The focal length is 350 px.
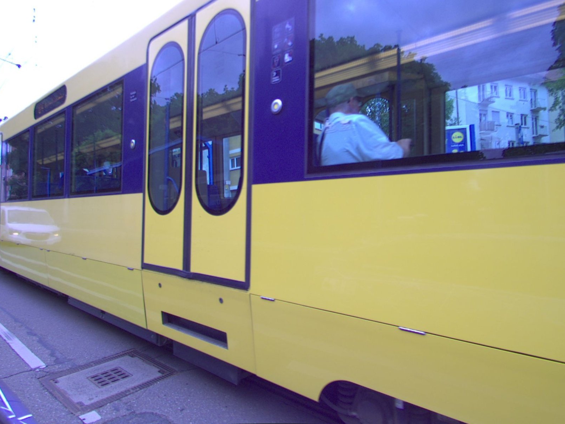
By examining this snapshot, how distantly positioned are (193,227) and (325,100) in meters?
1.30

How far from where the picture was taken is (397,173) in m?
1.73

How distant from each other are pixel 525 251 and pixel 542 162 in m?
0.33

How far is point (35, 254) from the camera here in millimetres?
5299

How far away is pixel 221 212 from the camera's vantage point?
8.25ft

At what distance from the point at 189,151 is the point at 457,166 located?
6.48 feet

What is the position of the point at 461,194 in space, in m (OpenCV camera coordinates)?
(0.76, -0.07, 1.51)

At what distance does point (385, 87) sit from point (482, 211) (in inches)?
26.3

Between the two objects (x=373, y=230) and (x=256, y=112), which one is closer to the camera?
(x=373, y=230)

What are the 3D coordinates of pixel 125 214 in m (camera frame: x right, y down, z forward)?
(-1.56, 0.02, 3.46)

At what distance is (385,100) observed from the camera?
1.79 metres

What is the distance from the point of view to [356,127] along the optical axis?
1.83 meters

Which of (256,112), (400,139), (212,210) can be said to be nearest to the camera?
(400,139)

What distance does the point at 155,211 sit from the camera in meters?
3.08

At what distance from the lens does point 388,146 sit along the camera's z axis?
68.0 inches

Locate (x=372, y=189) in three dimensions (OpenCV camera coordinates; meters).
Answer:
(0.43, -0.11, 1.68)

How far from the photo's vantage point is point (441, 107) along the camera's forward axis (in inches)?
65.0

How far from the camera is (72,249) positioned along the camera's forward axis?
431cm

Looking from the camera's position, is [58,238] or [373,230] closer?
[373,230]

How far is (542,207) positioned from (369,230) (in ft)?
2.18

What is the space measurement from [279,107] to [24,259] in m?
5.83

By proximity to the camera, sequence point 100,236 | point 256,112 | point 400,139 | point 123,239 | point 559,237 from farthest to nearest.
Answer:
point 100,236 > point 123,239 > point 256,112 > point 400,139 > point 559,237
